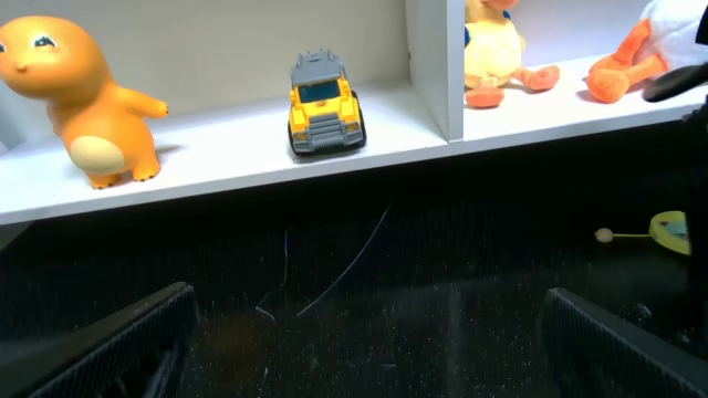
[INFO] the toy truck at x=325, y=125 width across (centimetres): 5.5
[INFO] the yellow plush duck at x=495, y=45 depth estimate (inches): 12.7
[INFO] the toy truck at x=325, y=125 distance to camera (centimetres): 28.4
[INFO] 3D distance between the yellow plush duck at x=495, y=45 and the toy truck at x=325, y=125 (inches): 6.9
